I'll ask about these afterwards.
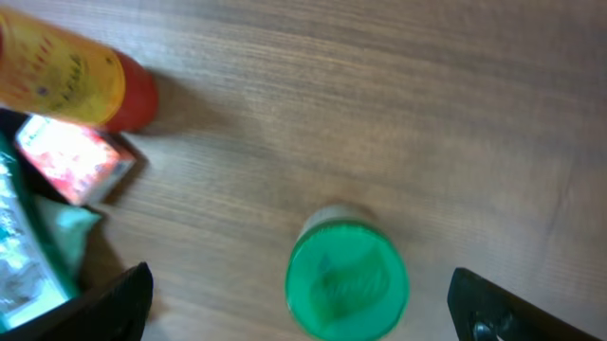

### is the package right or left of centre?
left

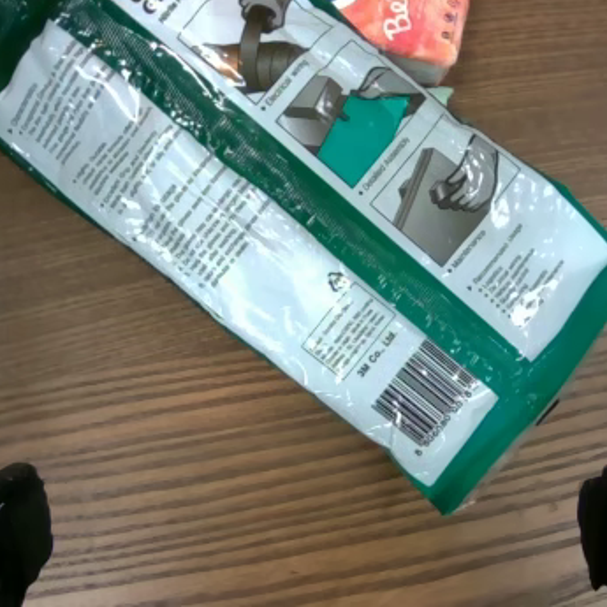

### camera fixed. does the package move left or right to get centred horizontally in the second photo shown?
left

